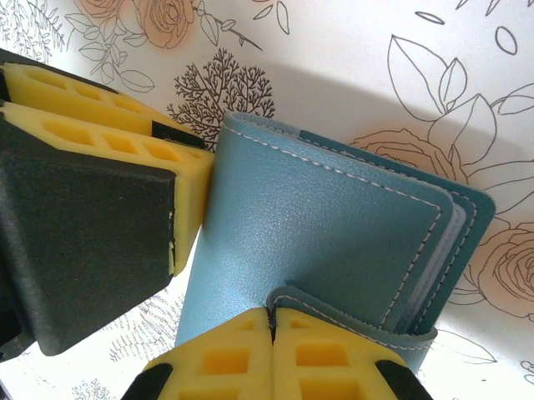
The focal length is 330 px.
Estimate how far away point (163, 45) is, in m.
0.127
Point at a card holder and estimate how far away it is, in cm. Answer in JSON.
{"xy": [325, 218], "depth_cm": 8.3}
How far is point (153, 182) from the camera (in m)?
0.077
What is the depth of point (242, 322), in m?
0.080
